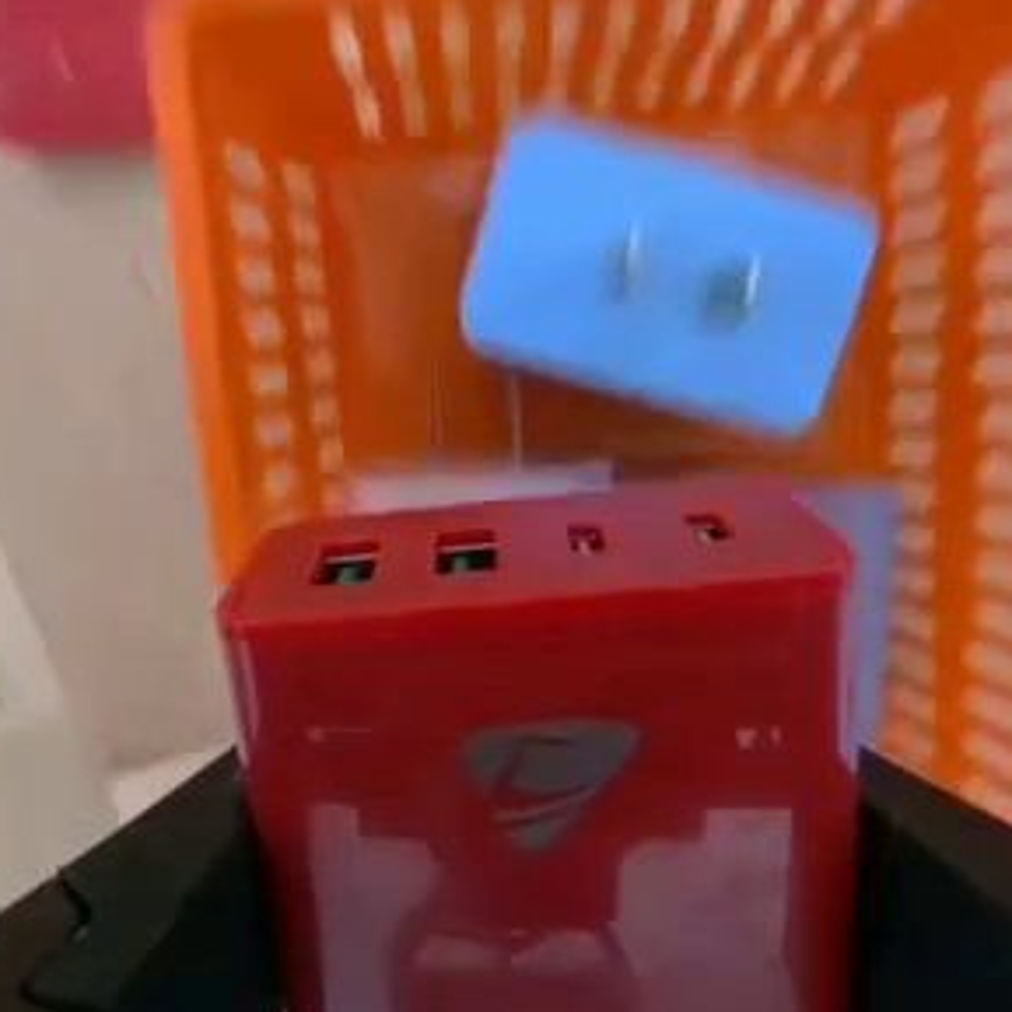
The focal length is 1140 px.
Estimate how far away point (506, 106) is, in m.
0.17
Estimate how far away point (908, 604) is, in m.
0.18
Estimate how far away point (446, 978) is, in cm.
8.5
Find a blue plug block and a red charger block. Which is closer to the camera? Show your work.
Blue plug block: at (667, 267), depth: about 13.3 cm
Red charger block: at (541, 842), depth: about 8.1 cm
Comparison: 8.1 < 13.3
Answer: red charger block
